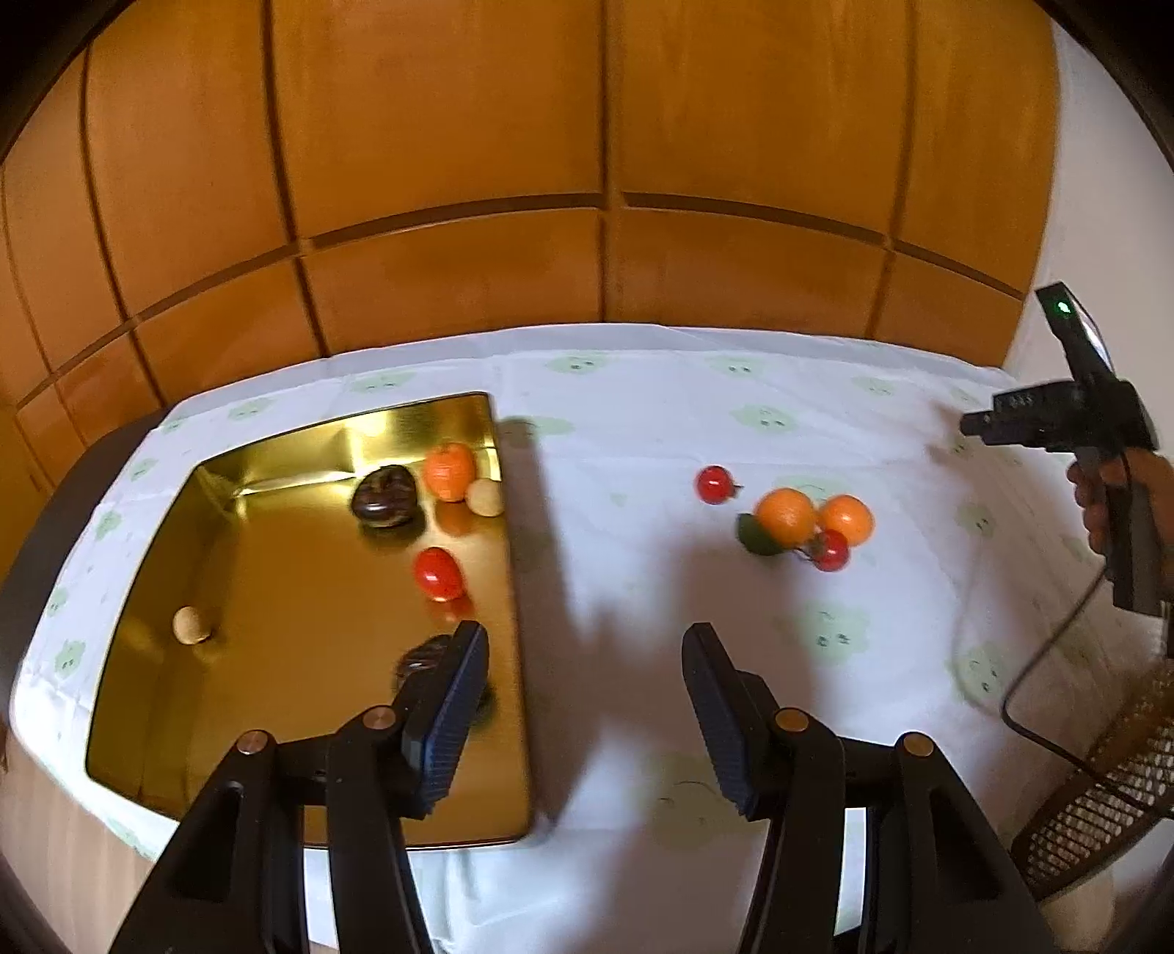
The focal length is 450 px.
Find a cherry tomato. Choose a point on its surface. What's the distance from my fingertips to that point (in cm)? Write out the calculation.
Where the fingertips would meet: at (582, 628), depth ≈ 13.1 cm
Cherry tomato: at (434, 568), depth ≈ 23.1 cm
Ahead = object depth − fingertip depth = 23.1 − 13.1 = 10.0 cm
Right of the fingertips ≈ -8.0 cm
Down from the fingertips ≈ -0.4 cm
Straight-line distance = √(ahead² + right² + down²) = √(10.0² + (-8.0)² + (-0.4)²) = 12.8 cm
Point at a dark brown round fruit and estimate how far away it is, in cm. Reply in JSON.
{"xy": [385, 498], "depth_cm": 26.8}
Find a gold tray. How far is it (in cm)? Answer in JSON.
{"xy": [312, 601], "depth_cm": 24.6}
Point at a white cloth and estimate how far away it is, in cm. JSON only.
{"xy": [637, 856], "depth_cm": 15.2}
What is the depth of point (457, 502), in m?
0.301
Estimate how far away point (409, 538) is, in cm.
28.2
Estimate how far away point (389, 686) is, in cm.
21.1
